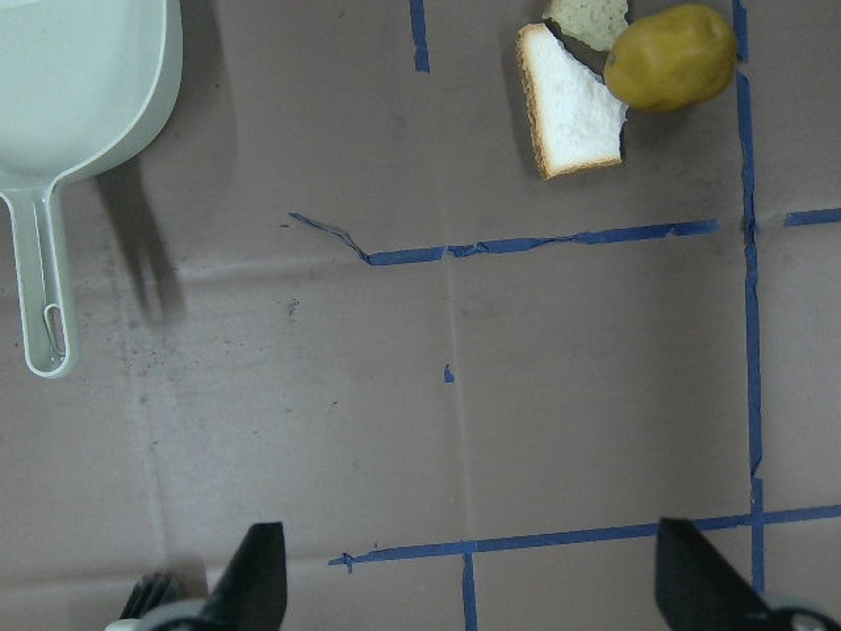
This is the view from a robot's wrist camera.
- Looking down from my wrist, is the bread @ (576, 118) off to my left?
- no
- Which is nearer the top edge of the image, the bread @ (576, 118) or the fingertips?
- the bread @ (576, 118)
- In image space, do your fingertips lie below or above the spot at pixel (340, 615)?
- above
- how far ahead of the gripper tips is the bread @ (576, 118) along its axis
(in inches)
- approximately 11.9 inches
